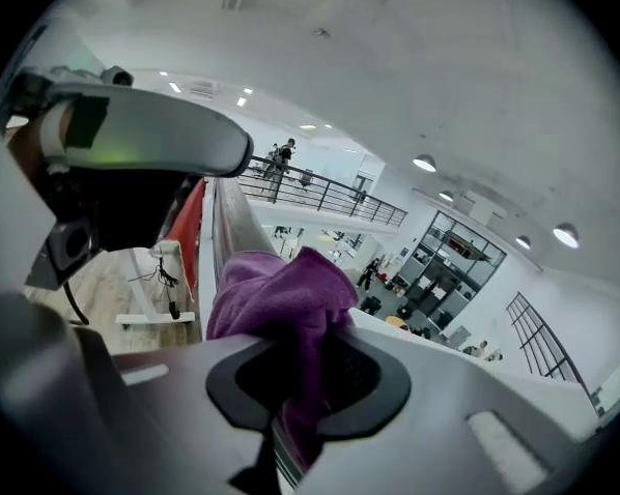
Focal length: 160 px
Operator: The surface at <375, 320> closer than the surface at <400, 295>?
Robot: yes
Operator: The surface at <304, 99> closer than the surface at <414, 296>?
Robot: yes
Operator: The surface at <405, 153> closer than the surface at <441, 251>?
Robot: yes
